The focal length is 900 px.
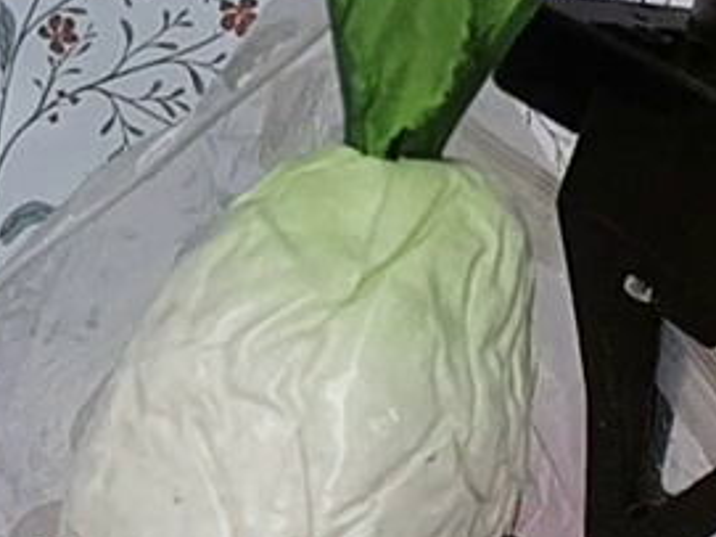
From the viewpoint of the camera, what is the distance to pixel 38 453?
30.4 cm

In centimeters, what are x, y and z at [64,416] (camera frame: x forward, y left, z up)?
(31.0, 10.4, -5.5)

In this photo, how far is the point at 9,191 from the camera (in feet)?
1.039

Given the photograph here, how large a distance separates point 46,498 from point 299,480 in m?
0.254

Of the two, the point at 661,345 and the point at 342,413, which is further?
the point at 661,345

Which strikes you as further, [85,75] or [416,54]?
[85,75]

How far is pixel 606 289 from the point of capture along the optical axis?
0.146 meters

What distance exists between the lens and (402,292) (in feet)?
0.285

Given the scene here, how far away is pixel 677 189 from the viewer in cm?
10.7

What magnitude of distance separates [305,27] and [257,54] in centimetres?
2.6

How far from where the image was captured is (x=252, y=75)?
14.22 inches

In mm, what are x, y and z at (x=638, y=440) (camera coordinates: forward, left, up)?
(159, -51, -32)

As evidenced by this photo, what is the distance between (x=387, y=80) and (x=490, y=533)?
0.161 feet

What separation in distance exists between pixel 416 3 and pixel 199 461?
0.051 m

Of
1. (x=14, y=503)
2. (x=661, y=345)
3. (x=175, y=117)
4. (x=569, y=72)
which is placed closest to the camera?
(x=569, y=72)

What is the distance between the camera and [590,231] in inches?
5.55

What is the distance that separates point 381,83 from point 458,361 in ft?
0.101

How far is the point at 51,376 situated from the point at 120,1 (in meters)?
0.153

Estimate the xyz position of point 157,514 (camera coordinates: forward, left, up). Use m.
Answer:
(0.084, 0.019, -0.024)

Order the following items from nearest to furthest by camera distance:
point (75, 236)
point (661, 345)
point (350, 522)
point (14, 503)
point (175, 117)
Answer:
point (350, 522) < point (661, 345) < point (14, 503) < point (75, 236) < point (175, 117)

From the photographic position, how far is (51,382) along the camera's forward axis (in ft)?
1.018

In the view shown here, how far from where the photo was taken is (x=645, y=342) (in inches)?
5.93
